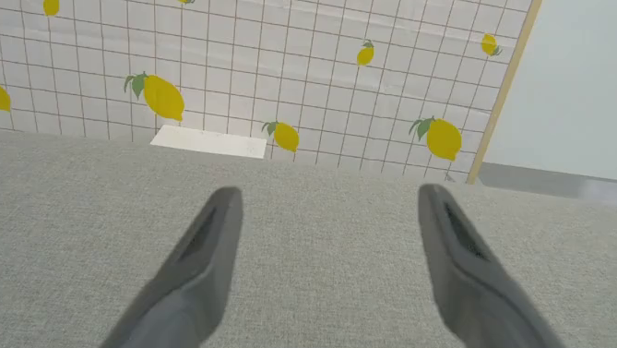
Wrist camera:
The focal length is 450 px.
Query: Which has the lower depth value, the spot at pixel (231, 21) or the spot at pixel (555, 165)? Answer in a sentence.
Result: The spot at pixel (231, 21) is nearer the lens.
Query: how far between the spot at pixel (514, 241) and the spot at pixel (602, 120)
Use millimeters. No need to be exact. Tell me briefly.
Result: ~961 mm
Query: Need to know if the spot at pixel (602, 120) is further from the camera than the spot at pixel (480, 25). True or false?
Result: True
